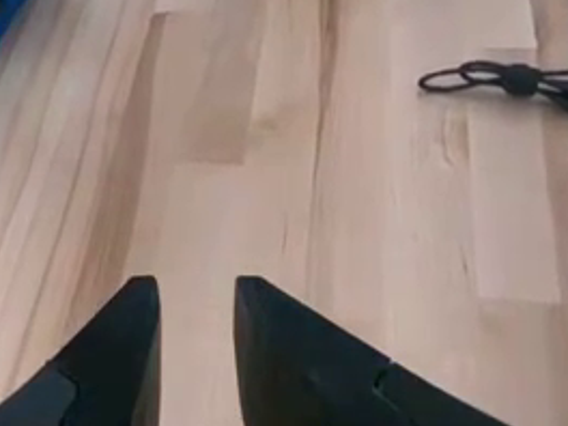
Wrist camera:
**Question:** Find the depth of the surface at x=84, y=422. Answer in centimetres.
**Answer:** 6.1

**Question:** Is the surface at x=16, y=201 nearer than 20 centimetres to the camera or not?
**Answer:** No

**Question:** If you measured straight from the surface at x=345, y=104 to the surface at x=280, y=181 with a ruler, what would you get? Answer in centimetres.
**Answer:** 7.6

